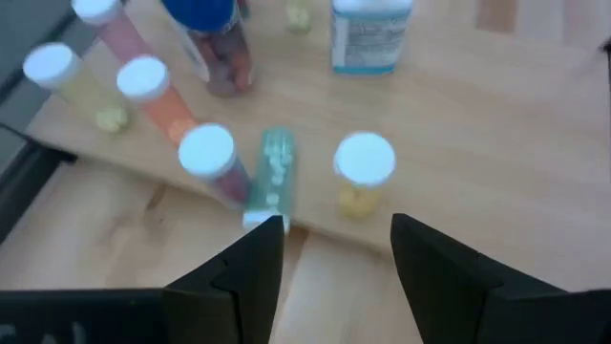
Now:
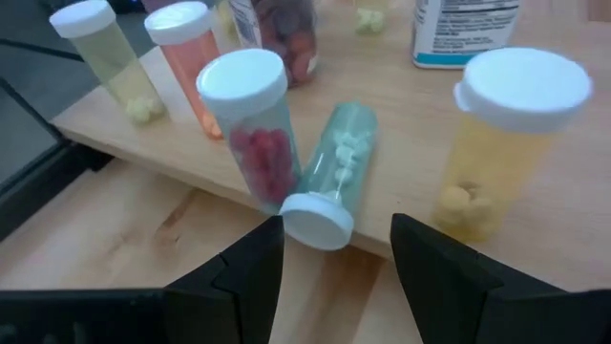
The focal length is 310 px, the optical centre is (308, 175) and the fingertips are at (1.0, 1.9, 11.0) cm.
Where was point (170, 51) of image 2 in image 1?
[142, 107]
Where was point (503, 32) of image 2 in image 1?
[394, 54]
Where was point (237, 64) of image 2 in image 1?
[202, 141]
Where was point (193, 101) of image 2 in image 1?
[159, 125]
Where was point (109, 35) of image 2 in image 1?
[79, 78]
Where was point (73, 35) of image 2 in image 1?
[51, 86]
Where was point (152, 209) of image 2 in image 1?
[134, 195]
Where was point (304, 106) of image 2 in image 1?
[246, 111]
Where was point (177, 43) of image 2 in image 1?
[147, 101]
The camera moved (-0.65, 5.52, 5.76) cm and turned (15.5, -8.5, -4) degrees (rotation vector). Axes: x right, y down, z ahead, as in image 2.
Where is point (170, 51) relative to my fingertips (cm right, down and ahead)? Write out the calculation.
In image 1: (142, 107)
Lens distortion: small
Without the rotation = (142, 107) rotated by (-15.5, 8.5, 4) degrees = (202, 185)
Shift in y = 185 − 51 = 134 px
Pixels from centre = 185 − 175 = 10 px
Depth = (focal length × move down − pixels from centre × move ahead) ÷ shift = (310 × 5.52 − 10 × 5.76) ÷ 134 = (1711.2 − 57.6) ÷ 134 = 1653.6 ÷ 134 = 12.3 cm
Right of the camera = (x − centre x) × depth ÷ focal length = (170 − 308) × 12.3 ÷ 310 = -5.5 cm
Down from the camera = (y − centre y) × depth ÷ focal length = (51 − 175) × 12.3 ÷ 310 = -4.9 cm
Offset = (right, down, depth) − fingertips = (-5.5, -4.9, 12.3) − (1.0, 1.9, 11.0) = (-6.5, -6.8, 1.3) cm
Between the fingers? no
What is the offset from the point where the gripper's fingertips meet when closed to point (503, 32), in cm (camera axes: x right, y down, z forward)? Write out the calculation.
In image 1: (394, 54)
Lens distortion: small
Without the rotation = (394, 54) rotated by (-15.5, 8.5, 4) degrees = (444, 147)
Shift in y = 147 − 32 = 115 px
Pixels from centre = 147 − 175 = -28 px
Depth = (focal length × move down − pixels from centre × move ahead) ÷ shift = (310 × 5.52 − (-28) × 5.76) ÷ 115 = (1711.2 − (-161.28)) ÷ 115 = 1872.48 ÷ 115 = 16.3 cm
Right of the camera ≈ 10.4 cm
Down from the camera ≈ -7.6 cm
Offset = (right, down, depth) − fingertips = (10.4, -7.6, 16.3) − (1.0, 1.9, 11.0) = (9.4, -9.5, 5.3) cm
Between the fingers? no
